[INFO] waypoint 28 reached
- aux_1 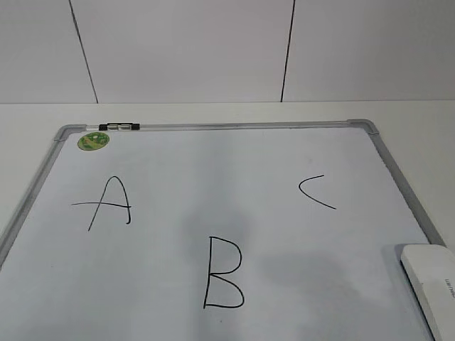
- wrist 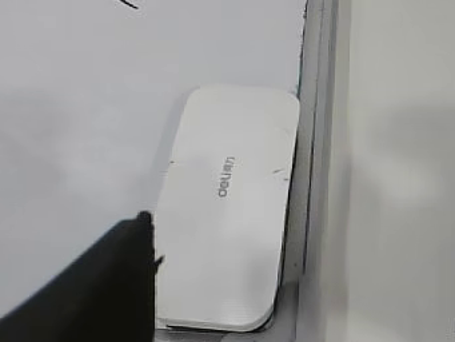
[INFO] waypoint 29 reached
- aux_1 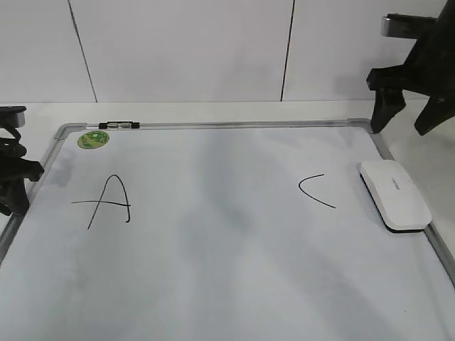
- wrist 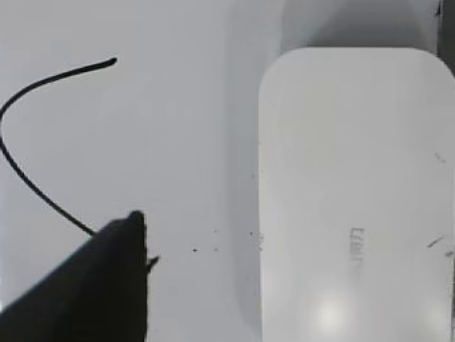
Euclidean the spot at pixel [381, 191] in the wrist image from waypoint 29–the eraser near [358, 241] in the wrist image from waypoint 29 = 1.8 centimetres.
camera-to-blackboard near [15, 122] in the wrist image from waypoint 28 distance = 39.5 centimetres.
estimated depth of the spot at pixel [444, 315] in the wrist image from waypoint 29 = 20.5 centimetres.
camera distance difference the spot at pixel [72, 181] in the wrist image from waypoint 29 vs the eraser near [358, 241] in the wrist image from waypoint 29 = 4.9 centimetres.
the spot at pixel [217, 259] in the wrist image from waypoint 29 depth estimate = 25.0 centimetres.
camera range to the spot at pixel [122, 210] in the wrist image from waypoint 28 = 35.6 centimetres.
